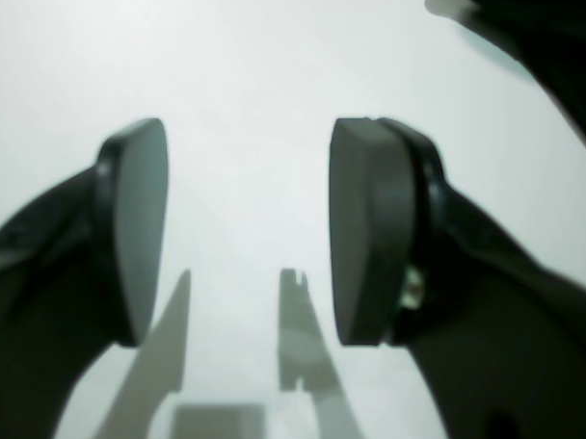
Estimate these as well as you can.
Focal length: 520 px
Could you check if the spot at column 417, row 424 is closer to the camera than 50 cm?
Answer:
Yes
For this image, determine the depth of the spot at column 349, row 18.
Answer:
23.6 cm
What distance separates the spot at column 290, row 272 from the camera?
Answer:
21.6 cm
Tell me how far into the scene the spot at column 103, row 437 sits, measured from the camera.
Answer:
20.4 cm
Along the viewing direction, how far away is the spot at column 134, row 409?
Answer:
20.6 cm
What distance separates the spot at column 389, row 361 from the camera?
Answer:
21.0 cm
